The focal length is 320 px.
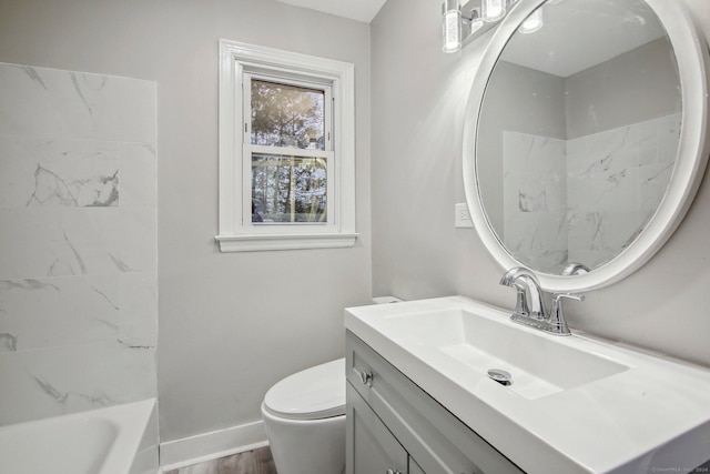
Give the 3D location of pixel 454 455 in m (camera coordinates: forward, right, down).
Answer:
(0.59, 0.18, 0.40)

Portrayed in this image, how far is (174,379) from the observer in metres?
1.63

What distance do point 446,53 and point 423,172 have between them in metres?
0.50

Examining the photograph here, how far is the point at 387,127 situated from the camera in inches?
72.3

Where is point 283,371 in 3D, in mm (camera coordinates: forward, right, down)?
(1842, -415, 778)

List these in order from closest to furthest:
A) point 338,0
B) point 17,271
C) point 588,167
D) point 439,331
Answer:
point 588,167, point 439,331, point 17,271, point 338,0

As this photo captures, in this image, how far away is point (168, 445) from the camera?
1.60 meters

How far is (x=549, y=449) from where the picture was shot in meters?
0.40

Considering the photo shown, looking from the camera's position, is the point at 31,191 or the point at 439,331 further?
the point at 31,191

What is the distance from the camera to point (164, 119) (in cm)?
161

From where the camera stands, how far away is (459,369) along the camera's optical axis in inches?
24.4

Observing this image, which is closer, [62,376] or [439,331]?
[439,331]

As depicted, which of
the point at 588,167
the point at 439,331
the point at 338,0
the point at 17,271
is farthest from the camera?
the point at 338,0

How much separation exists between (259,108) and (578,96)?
5.19 feet

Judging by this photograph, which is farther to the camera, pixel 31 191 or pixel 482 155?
pixel 31 191

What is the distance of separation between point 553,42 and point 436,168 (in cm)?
59

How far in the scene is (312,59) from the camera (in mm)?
1880

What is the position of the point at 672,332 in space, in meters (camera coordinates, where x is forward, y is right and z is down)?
(0.67, 0.67, 0.20)

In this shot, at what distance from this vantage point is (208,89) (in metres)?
1.68

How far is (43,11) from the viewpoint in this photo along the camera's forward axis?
1435mm

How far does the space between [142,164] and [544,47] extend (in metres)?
1.74

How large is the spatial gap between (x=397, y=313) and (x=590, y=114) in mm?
769

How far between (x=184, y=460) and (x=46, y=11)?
2.23 meters
